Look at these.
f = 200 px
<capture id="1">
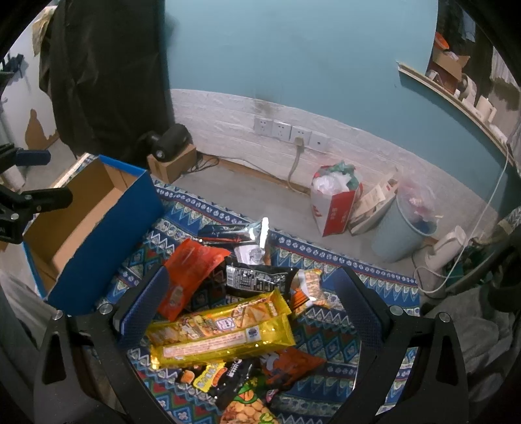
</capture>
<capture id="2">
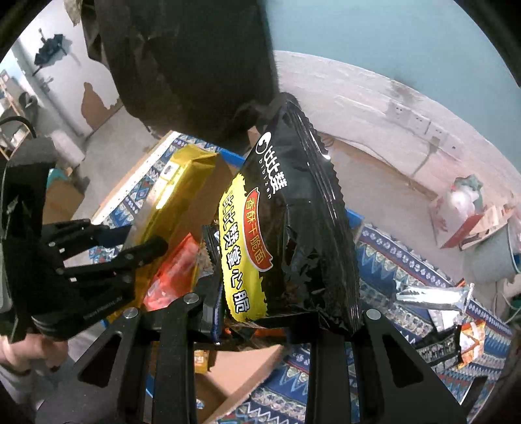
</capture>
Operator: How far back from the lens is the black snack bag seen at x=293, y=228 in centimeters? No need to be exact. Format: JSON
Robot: {"value_cm": 6}
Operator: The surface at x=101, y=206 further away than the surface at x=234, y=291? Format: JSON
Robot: {"value": true}
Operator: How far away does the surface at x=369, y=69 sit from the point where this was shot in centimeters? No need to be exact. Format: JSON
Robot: {"value_cm": 47}
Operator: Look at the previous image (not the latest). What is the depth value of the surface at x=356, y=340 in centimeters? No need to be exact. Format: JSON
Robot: {"value_cm": 27}
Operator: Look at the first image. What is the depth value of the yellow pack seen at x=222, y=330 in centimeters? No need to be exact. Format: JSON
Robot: {"value_cm": 23}
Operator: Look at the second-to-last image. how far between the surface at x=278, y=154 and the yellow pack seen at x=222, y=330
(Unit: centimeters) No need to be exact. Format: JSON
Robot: {"value_cm": 82}
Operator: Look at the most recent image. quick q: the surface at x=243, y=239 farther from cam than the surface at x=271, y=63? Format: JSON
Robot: {"value": false}
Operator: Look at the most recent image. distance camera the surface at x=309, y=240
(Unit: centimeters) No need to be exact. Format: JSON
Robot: {"value_cm": 6}
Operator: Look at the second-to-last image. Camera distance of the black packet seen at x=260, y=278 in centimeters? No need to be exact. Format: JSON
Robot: {"value_cm": 26}
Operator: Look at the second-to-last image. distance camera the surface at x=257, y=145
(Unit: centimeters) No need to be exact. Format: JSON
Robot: {"value_cm": 93}
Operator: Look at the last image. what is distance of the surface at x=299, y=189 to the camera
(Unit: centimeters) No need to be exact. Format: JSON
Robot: {"value_cm": 6}
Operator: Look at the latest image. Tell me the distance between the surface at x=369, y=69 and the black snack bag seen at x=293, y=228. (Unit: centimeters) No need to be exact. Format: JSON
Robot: {"value_cm": 74}
